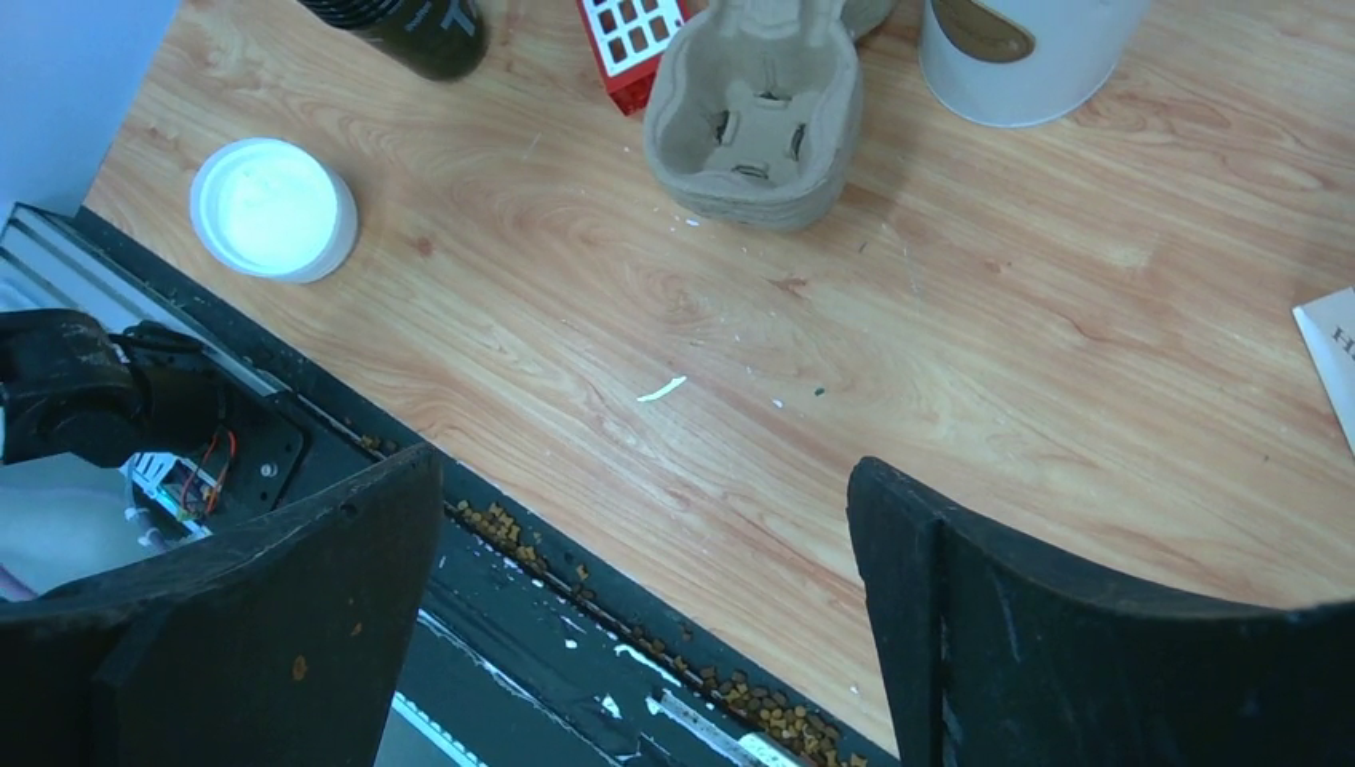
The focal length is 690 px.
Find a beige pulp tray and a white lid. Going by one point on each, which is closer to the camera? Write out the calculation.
Beige pulp tray: pixel (754, 96), depth: about 38.5 cm
White lid: pixel (270, 200), depth: about 47.0 cm
Depths: 38.5 < 47.0
Closer to the camera: beige pulp tray
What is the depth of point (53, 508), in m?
0.566
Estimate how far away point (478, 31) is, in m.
0.480
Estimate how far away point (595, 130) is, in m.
0.459
